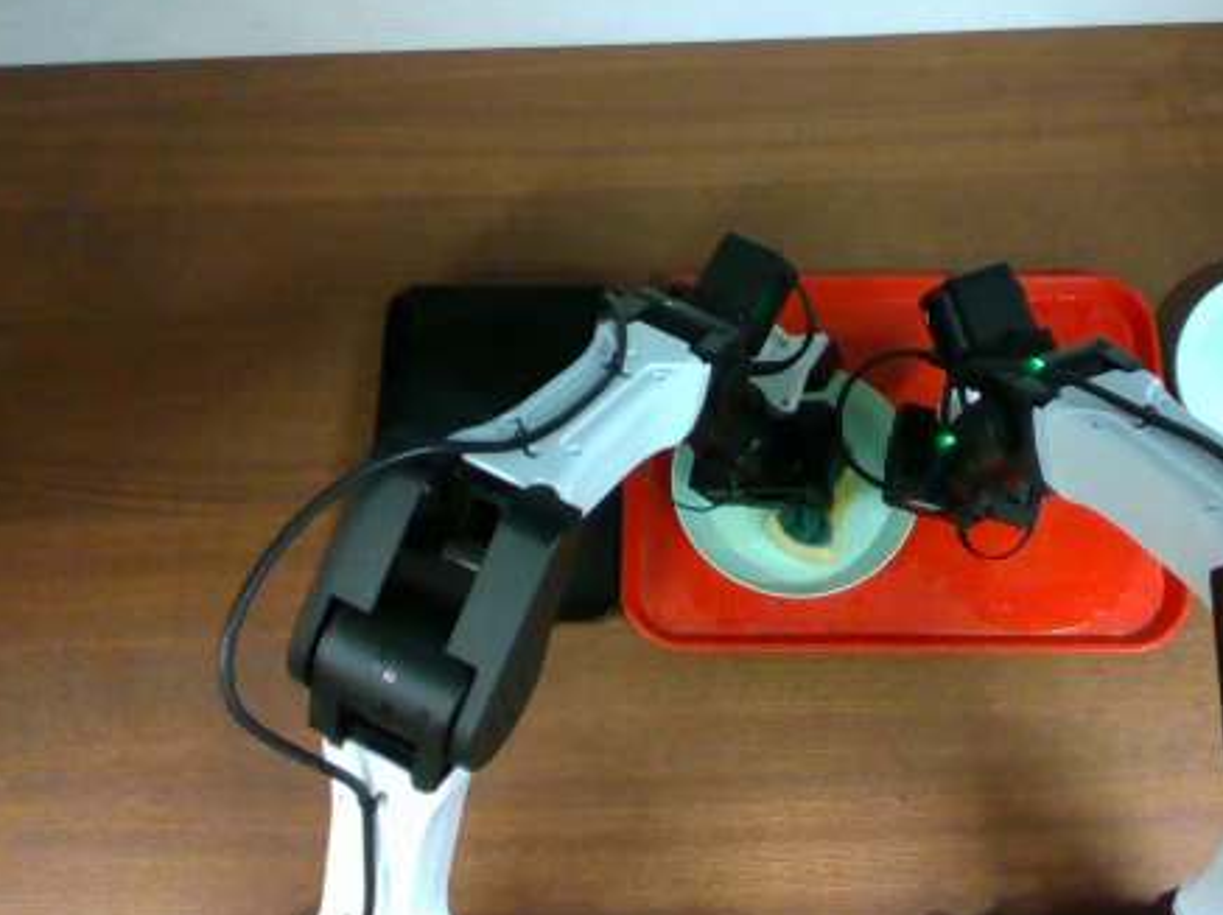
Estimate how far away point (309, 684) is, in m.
0.535
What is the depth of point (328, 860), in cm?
60.9
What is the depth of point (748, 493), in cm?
85.1
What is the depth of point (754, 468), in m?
0.827
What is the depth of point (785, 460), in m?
0.837
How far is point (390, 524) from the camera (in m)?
0.520
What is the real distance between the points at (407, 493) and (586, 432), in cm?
9.4
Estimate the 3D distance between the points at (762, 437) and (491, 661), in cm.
33.6
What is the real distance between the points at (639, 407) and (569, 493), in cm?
8.8
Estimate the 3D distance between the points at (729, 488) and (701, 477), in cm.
2.7
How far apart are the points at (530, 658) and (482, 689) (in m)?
0.030
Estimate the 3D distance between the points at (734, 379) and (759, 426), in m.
0.109
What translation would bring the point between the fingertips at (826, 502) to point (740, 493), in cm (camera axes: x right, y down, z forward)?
-6.3, -1.0, -7.5
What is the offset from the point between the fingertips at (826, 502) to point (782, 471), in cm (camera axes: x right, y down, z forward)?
-3.6, -2.6, -9.3
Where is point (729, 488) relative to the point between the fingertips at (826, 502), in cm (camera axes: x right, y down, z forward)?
-7.1, -1.4, -7.5
